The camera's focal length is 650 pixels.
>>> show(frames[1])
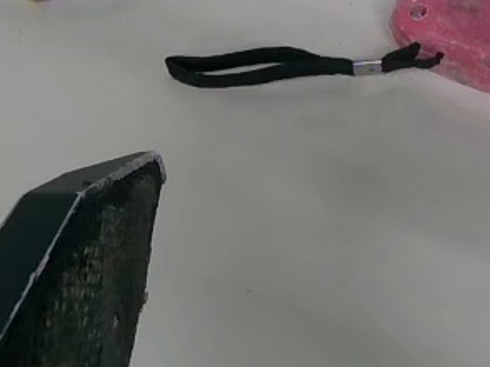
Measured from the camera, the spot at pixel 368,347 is 15.8 cm away.
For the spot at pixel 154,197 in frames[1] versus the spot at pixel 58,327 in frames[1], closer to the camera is the spot at pixel 58,327 in frames[1].
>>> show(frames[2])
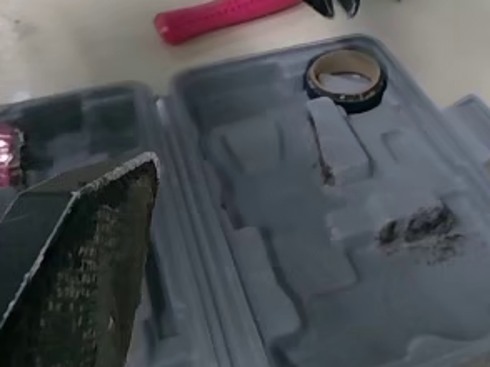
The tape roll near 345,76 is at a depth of 33.7 cm.
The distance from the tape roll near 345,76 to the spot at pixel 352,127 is 3.5 cm.
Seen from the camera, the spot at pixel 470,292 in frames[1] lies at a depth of 16.2 cm.
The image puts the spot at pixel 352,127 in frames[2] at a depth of 31.8 cm.
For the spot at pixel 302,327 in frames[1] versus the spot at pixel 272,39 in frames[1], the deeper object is the spot at pixel 272,39 in frames[1].
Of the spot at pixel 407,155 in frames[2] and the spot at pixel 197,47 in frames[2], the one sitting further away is the spot at pixel 197,47 in frames[2].
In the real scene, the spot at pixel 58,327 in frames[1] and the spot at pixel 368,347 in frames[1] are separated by 10.5 cm, point to point.
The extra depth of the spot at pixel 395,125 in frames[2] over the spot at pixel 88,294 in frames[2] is 24.6 cm.
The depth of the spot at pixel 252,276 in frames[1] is 17.0 cm.
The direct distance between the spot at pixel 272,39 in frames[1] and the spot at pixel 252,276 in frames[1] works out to 7.9 cm.
